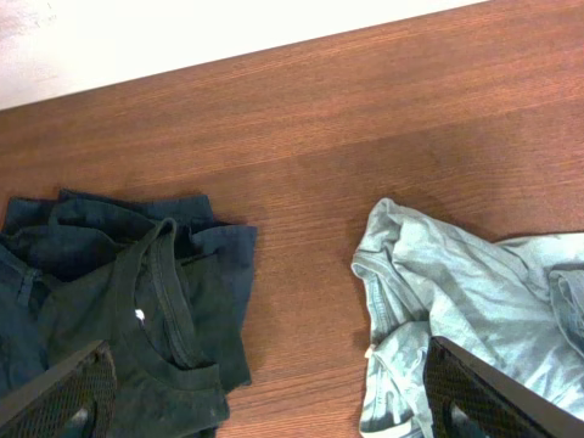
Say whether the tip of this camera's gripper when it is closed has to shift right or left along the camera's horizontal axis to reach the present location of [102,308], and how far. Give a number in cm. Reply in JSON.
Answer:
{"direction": "left", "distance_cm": 16.6}

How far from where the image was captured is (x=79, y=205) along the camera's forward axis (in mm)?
436

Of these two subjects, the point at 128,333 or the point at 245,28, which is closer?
the point at 128,333

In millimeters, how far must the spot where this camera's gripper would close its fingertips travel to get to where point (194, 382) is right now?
282

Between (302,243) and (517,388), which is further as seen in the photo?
(302,243)

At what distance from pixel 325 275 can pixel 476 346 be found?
16.0 cm

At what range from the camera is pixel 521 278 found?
1.375 ft

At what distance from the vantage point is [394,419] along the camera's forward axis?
0.40 m

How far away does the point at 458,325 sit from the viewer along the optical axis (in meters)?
0.39

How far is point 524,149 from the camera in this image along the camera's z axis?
44.9 cm

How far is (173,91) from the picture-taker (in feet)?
1.62

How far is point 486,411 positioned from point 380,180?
0.39 meters

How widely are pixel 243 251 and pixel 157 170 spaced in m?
0.15

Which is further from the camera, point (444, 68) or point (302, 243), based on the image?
point (444, 68)

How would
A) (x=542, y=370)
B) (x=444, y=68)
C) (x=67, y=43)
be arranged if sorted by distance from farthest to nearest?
1. (x=444, y=68)
2. (x=67, y=43)
3. (x=542, y=370)

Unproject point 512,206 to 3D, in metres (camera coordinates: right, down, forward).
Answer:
(0.238, -0.014, 0.436)

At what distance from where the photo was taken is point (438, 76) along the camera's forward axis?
474mm

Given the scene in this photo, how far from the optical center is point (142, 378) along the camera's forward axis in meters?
0.34

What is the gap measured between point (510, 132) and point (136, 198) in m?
0.44

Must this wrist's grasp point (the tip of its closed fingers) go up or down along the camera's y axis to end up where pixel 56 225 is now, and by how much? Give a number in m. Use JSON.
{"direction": "up", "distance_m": 0.027}

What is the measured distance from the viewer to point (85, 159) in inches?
19.00

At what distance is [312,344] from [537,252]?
0.835ft

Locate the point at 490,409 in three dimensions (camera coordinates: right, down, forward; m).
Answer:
(0.035, 0.033, 0.070)

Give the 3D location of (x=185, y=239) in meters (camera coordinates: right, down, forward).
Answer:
(-0.114, 0.021, 0.416)

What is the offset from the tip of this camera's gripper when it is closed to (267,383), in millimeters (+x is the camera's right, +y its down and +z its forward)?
(-21, 139, 318)

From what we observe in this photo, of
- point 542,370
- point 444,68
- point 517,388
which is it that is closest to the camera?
point 517,388
